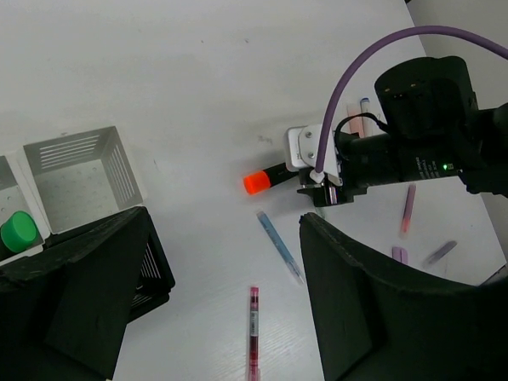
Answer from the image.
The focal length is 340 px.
gap between jaw tips and the orange-capped highlighter near (271, 176)?
(1) 18.8 cm
(2) 30.4 cm
-> (2) 30.4 cm
How long is a straight line from the fingertips to the green-capped highlighter near (17, 233)?
(1) 6.4 cm
(2) 11.0 cm
(3) 18.8 cm
-> (3) 18.8 cm
